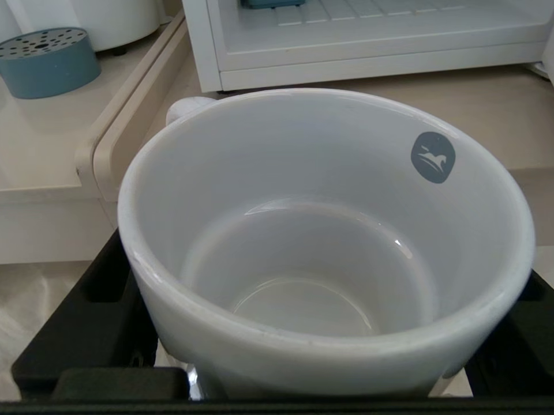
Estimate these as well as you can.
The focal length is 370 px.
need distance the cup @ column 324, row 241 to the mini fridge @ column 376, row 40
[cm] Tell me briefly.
Somewhere around 30.9 cm.
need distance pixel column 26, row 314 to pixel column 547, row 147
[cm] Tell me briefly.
Somewhere around 74.4 cm.
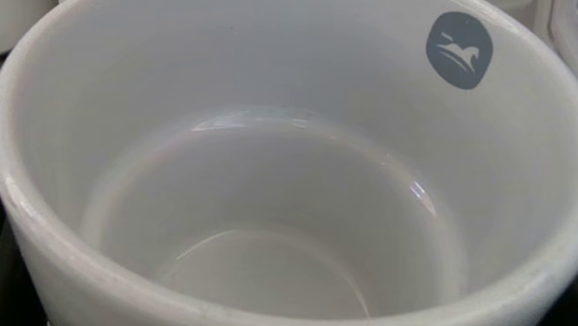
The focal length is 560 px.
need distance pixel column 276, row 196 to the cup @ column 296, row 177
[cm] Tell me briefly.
Somewhere around 0.7 cm.
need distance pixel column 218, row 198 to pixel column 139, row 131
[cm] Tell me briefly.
Somewhere around 2.6 cm.
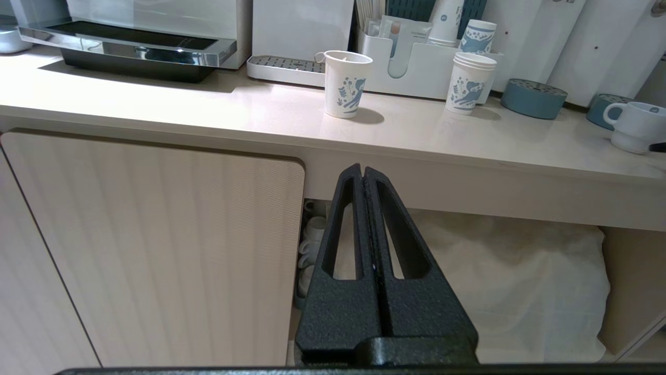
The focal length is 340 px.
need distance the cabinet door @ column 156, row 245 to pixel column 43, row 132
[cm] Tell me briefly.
Somewhere around 22.0 cm.
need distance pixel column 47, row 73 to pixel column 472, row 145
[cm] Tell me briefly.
Somewhere around 68.2 cm.
